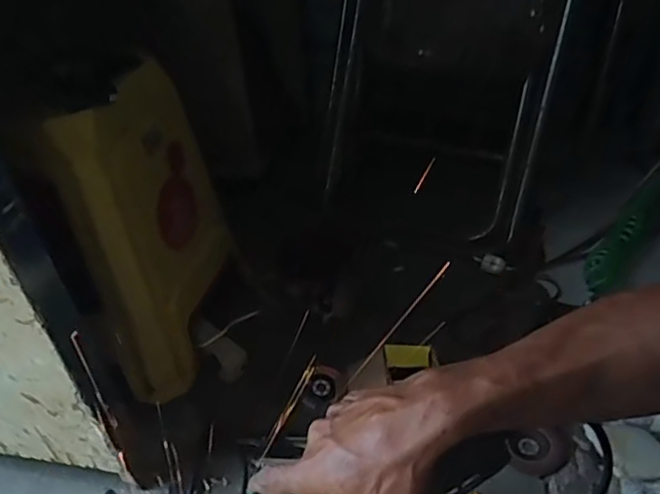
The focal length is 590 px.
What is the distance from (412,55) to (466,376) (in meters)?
0.948

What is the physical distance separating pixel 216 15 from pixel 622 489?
3.404 feet

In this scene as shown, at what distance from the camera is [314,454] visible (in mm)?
389

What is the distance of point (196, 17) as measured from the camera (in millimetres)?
1117

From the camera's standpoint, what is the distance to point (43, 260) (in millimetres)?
618

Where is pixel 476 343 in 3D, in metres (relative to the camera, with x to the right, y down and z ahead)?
(0.258, 0.172, 1.054)

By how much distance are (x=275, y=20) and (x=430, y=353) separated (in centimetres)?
96.6

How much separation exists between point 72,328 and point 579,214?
1143 millimetres

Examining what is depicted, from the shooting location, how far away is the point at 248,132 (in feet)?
4.180

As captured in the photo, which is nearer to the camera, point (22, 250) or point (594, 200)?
point (22, 250)

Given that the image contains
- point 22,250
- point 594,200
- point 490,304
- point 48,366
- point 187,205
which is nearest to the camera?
point 22,250

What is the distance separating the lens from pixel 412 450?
13.88 inches

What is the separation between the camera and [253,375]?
3.211 ft

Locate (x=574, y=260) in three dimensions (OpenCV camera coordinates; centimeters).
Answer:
(47.1, 2.7, 116.7)

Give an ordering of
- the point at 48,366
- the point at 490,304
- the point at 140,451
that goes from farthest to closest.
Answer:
the point at 490,304 > the point at 140,451 > the point at 48,366

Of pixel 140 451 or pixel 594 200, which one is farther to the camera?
pixel 594 200

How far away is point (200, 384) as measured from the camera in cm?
95.9

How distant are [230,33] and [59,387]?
80.5 cm

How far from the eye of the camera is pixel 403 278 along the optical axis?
3.946 ft

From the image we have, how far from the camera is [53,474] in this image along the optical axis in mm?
856

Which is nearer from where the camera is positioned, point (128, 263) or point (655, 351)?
point (655, 351)

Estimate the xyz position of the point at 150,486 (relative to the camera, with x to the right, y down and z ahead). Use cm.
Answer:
(-25.5, 33.9, 81.9)

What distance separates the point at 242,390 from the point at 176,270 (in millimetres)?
237
